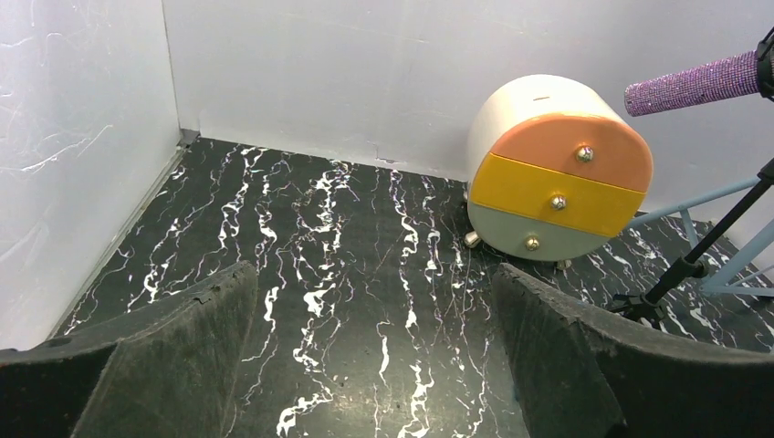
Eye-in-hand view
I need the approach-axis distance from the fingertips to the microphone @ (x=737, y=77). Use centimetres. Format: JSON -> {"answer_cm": 25.4}
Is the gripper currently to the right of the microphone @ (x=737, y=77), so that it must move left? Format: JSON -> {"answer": false}
